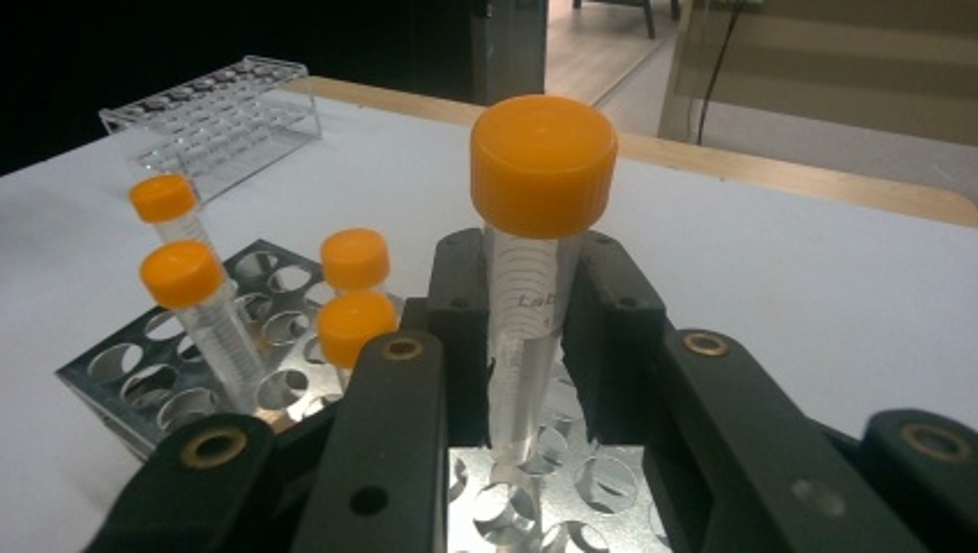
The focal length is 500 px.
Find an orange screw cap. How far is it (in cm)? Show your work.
Position in the image: (160, 197)
Opposite edges: (136, 211), (189, 184)
Apparent size = √((189 − 136)² + (211 − 184)²) = 59 px
Real size ≈ 2.2 cm
Depth = focal length × real size / apparent size = 500 × 2.2 / 59 = 18.6 cm
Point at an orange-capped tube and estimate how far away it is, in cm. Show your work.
Position in the image: (358, 316)
Opposite edges: (325, 358), (380, 293)
Apparent size = √((380 − 325)² + (358 − 293)²) = 85 px
Real size ≈ 2.2 cm
Depth = focal length × real size / apparent size = 500 × 2.2 / 85 = 12.9 cm
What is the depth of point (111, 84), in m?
0.884
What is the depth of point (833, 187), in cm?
45.6
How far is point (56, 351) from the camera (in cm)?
30.1
